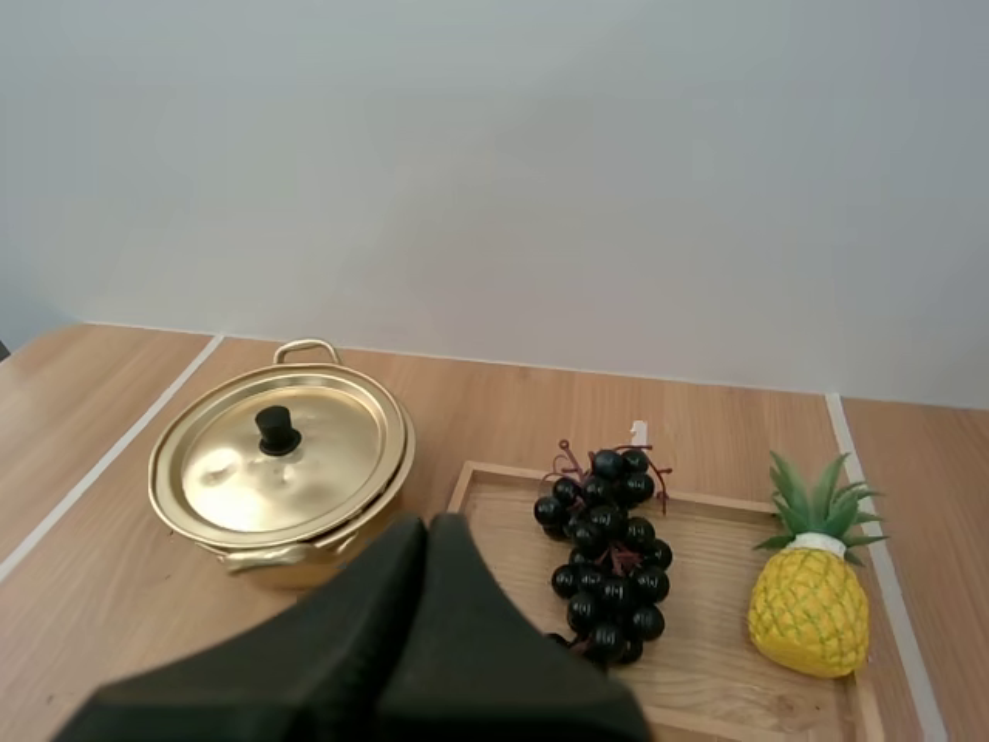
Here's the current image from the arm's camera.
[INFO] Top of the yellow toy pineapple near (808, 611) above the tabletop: 3 inches
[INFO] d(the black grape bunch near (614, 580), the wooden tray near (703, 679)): 3 inches
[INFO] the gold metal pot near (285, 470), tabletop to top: 4 inches
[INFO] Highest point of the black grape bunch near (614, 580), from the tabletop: 3 inches
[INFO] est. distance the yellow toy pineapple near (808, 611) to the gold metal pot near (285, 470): 12 inches
